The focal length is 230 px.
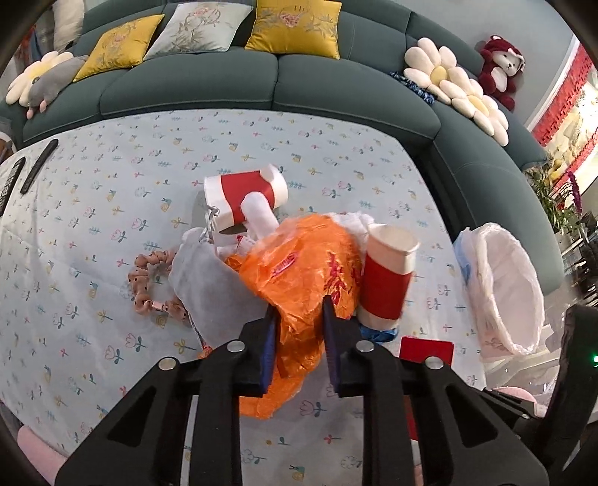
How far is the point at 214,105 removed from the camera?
63.0cm

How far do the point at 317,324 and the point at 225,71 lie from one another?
2.741 ft

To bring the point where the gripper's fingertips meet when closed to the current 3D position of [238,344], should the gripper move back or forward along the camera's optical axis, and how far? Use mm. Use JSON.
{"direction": "back", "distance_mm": 53}

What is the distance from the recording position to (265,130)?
1.146ft

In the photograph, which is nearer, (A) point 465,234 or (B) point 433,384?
(B) point 433,384

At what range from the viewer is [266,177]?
238 millimetres

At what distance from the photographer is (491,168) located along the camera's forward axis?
604 mm

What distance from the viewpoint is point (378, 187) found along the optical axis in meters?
0.326

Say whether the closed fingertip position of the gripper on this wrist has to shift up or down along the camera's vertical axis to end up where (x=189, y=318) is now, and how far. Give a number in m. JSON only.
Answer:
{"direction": "down", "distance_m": 0.035}

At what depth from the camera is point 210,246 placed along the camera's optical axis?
5.83 inches

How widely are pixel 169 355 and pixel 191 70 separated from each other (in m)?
0.865

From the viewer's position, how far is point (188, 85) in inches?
22.52

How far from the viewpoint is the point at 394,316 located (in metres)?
0.178

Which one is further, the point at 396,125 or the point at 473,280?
the point at 396,125

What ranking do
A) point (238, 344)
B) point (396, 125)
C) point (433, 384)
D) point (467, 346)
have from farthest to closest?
point (396, 125), point (467, 346), point (238, 344), point (433, 384)

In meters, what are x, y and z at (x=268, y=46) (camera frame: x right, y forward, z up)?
(-0.138, 0.743, 0.876)

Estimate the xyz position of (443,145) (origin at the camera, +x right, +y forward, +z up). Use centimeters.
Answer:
(58.1, 74.2, 39.4)

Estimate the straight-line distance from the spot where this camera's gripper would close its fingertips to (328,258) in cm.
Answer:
3.3

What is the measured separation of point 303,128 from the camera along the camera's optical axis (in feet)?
1.219

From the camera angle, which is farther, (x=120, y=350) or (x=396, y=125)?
(x=396, y=125)

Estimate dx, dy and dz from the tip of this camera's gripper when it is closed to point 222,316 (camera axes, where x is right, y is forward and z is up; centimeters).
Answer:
(-5.3, 1.5, -1.6)

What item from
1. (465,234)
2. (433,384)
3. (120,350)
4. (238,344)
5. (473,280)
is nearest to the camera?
(433,384)

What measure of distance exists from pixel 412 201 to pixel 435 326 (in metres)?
0.194

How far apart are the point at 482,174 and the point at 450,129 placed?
0.271m

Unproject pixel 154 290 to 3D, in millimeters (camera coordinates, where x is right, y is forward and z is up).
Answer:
(-144, 191, -47)

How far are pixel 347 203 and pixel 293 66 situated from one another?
0.740 m

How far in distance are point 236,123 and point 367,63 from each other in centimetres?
105.4
